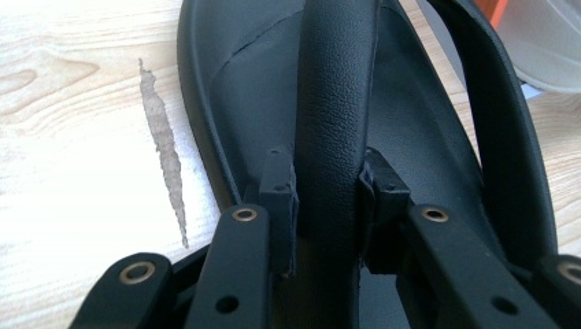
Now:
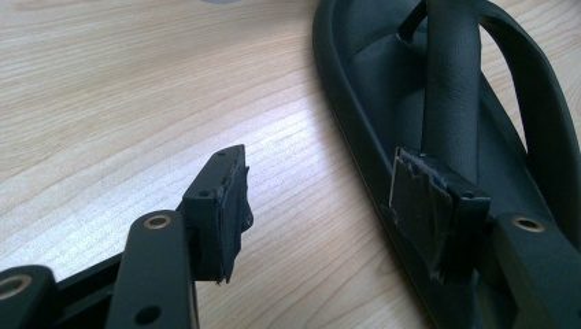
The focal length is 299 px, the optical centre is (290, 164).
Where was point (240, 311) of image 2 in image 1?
out of view
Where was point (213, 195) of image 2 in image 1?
on the gripper
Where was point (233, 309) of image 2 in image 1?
out of view
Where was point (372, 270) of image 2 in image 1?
out of view
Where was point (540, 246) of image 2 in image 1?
on the gripper
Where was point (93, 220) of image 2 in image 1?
out of view
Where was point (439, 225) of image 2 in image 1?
on the gripper
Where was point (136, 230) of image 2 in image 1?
on the gripper
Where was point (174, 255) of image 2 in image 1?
on the gripper
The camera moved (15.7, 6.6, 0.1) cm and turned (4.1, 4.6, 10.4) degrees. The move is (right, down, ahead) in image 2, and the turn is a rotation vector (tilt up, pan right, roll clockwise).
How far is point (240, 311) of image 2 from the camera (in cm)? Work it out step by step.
In image 1: out of view, so can't triangulate
Depth by eye ~ 13.5 cm
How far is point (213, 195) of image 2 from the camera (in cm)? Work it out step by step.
In image 1: it moves with the camera, so can't triangulate
Depth by eye ~ 7.3 cm
